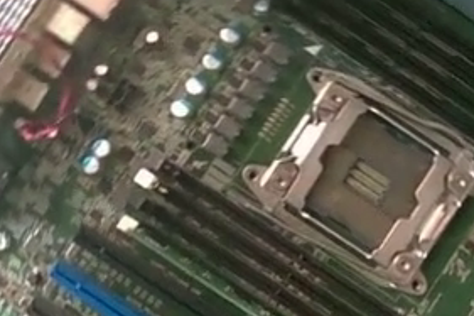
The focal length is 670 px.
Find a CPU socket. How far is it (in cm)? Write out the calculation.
Pixel: (370, 181)
Opposite edges: (294, 133), (448, 225)
Size in pixels = sqrt((448 - 294)**2 + (225 - 133)**2) = 179 px
Real size ~ 8.4 cm
Depth = focal length * real size / size in pixels = 670 * 8.4 / 179 = 31.4 cm
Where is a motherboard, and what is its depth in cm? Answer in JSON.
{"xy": [306, 185], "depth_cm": 30.9}
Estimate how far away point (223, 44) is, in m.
0.32
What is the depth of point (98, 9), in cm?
29.0
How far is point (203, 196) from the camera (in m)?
0.31
